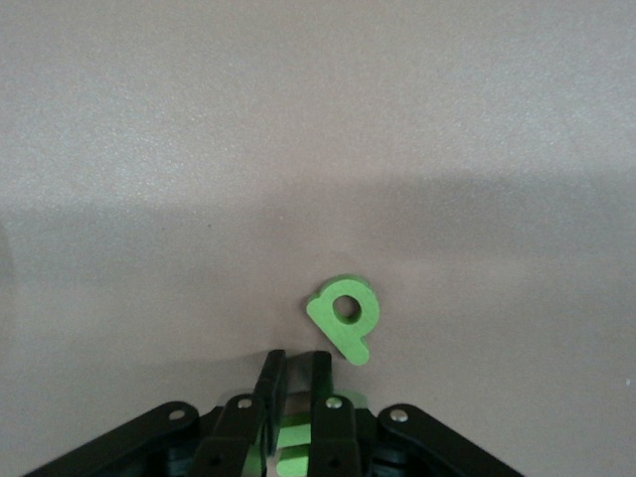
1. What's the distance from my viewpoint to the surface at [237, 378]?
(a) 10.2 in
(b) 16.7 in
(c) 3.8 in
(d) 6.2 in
(d) 6.2 in
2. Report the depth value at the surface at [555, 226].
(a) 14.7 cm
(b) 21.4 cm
(a) 14.7 cm
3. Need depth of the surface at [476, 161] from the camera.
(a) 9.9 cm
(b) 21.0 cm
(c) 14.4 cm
(c) 14.4 cm
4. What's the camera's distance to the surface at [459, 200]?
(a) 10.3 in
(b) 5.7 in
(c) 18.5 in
(b) 5.7 in
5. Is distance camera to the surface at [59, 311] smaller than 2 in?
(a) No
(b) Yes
(a) No
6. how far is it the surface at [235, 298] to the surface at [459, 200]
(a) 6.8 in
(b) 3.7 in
(b) 3.7 in
